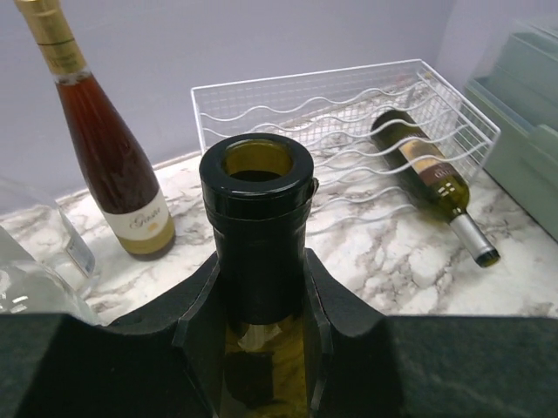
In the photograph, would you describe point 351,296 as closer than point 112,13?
Yes

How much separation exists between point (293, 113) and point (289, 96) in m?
0.064

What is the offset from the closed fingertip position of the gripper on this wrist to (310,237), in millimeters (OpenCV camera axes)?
(49, 16, 352)

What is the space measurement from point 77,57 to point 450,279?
488 millimetres

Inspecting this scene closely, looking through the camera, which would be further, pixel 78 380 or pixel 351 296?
pixel 351 296

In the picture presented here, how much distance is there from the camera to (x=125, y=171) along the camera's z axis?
1.190 ft

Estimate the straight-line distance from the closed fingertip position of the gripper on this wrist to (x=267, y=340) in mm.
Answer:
38

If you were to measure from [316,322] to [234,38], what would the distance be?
1.813 feet

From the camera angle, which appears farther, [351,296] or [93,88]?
[93,88]

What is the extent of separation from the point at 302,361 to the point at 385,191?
18.32 inches

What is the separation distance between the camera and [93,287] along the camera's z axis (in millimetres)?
446

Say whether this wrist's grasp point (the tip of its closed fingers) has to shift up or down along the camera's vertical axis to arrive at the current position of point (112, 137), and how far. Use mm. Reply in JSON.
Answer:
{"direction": "up", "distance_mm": 94}

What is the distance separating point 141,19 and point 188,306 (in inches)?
19.39

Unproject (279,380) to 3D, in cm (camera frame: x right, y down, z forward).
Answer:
(-0.1, 6.4, 13.1)

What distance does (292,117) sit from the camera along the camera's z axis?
684 millimetres

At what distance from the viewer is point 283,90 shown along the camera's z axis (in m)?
0.590

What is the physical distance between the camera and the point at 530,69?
0.485 metres

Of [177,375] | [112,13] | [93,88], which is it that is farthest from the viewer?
[112,13]

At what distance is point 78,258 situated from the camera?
399 mm

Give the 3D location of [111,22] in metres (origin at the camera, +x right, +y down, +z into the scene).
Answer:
(-0.221, -0.247, 0.437)

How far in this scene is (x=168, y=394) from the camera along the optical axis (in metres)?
0.066

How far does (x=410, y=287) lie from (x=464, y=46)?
2.016ft

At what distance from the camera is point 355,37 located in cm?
65.8

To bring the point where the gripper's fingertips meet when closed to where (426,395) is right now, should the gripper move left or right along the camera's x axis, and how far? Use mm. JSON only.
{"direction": "right", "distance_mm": 20}

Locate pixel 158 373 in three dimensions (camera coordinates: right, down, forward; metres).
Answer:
(-0.022, 0.028, 0.059)

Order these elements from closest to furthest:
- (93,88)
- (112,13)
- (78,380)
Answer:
(78,380) < (93,88) < (112,13)

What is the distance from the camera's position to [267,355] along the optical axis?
0.126 meters
